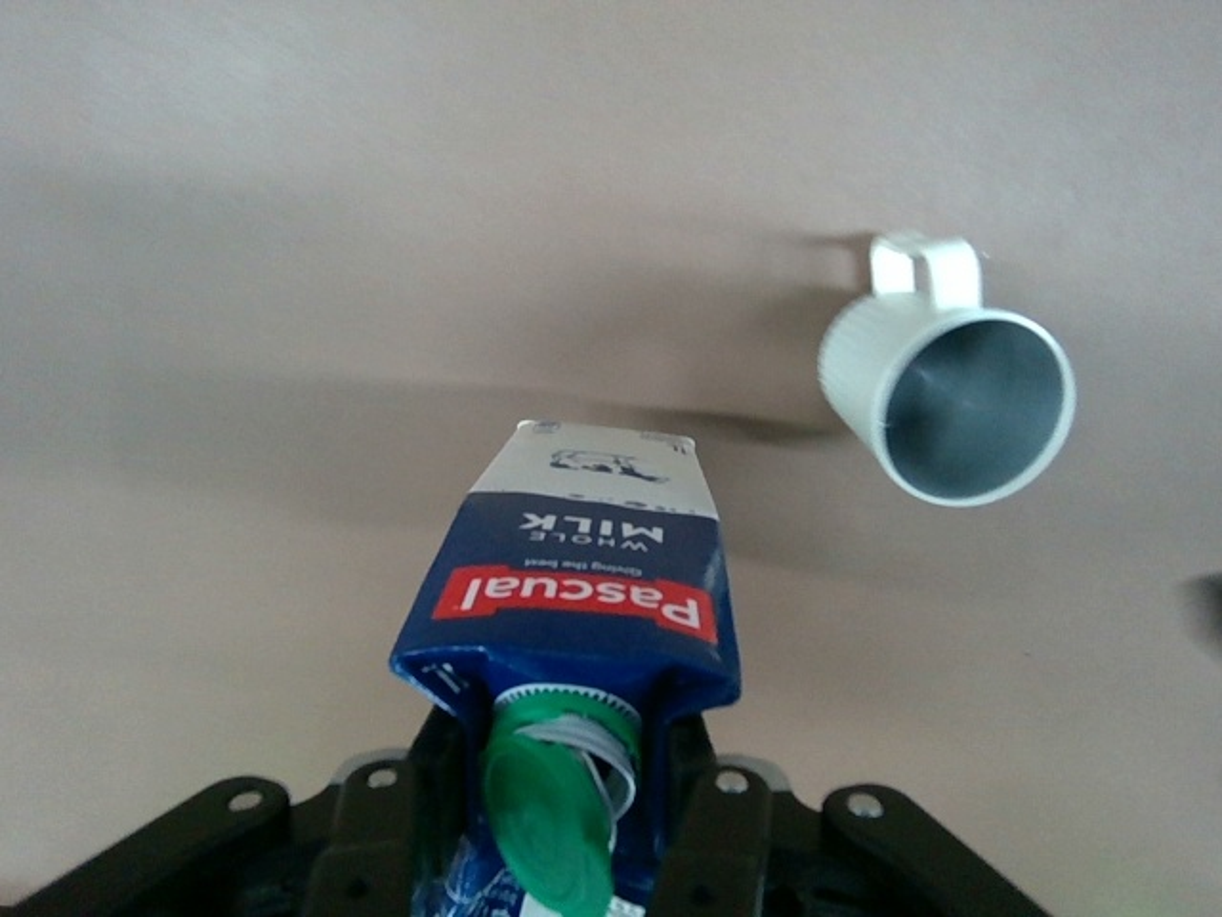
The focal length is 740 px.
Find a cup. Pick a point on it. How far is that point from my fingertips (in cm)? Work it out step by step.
Where the fingertips would meet: at (570, 746), depth ≈ 16.4 cm
Cup: at (957, 390), depth ≈ 36.2 cm
Forward = object depth − fingertip depth = 36.2 − 16.4 = 19.8 cm
Right of the fingertips ≈ 17.8 cm
Down from the fingertips ≈ -10.0 cm
Straight-line distance = √(forward² + right² + down²) = √(19.8² + 17.8² + (-10.0)²) = 28.4 cm
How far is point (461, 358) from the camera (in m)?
0.39
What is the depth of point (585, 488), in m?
0.20
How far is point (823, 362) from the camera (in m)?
0.38
